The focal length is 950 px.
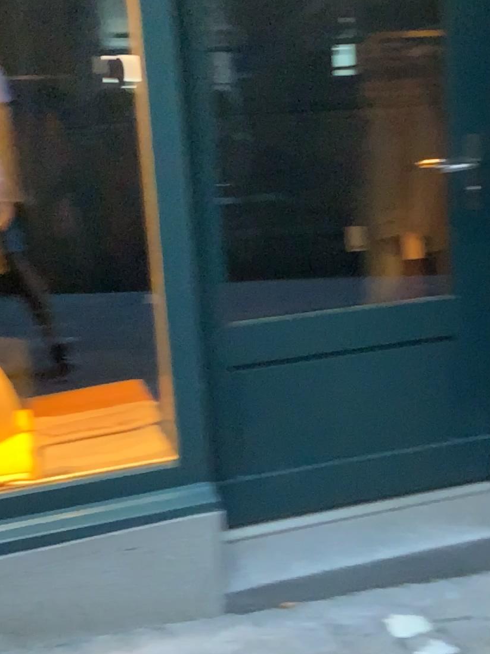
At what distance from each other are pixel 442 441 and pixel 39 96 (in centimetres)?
146

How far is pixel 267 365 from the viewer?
2546mm

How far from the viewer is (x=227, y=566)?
2435mm

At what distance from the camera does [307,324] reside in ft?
8.37

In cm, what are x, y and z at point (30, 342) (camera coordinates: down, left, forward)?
(4, 61, 272)

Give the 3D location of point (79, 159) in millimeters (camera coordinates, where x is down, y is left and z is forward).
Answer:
(-386, 380, 2173)

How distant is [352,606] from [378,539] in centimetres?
24

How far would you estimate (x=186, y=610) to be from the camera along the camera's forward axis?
91.2 inches

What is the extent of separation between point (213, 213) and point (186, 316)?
286 mm

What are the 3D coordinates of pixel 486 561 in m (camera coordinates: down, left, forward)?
(0.62, -0.64, 2.51)

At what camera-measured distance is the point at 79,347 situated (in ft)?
9.74

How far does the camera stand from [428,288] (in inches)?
107

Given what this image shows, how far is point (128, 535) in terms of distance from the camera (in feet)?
7.44

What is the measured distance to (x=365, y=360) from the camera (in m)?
2.62

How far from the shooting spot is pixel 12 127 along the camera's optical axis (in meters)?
2.14
